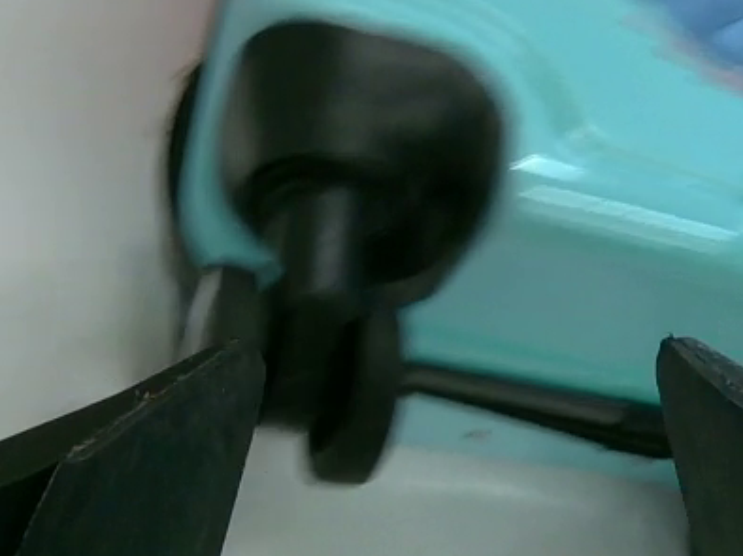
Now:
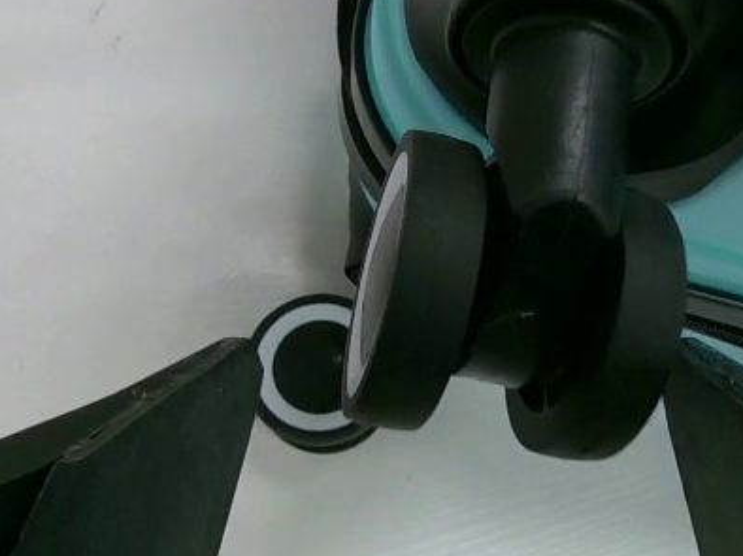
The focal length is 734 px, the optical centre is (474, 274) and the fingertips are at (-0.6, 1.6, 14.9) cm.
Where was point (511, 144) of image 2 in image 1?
[286, 263]
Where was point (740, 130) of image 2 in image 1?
[445, 250]
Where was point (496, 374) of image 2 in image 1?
[289, 425]
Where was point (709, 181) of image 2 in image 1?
[437, 286]
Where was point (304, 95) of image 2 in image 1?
[121, 250]
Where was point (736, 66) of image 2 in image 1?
[437, 209]
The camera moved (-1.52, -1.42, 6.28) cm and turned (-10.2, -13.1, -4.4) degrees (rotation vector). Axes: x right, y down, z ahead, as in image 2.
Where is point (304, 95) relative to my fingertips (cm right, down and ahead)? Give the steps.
Same point in image 1: (121, 250)
Lens distortion: small
Corrected for the turn = (121, 250) rotated by (10.2, 13.1, 4.4) degrees = (312, 104)
Shift in y = 104 - 95 = 9 px, too small to triangulate
Estimated depth ≈ 33.3 cm
Right of the camera = (x - centre x) · depth / focal length = (304 - 474) · 33.3 / 734 = -7.7 cm
Down from the camera = (y - centre y) · depth / focal length = (95 - 274) · 33.3 / 734 = -8.1 cm
Offset = (right, down, depth) - fingertips = (-7.7, -8.1, 33.3) - (-0.6, 1.6, 14.9) = (-7.1, -9.7, 18.4) cm
Between the fingers? no
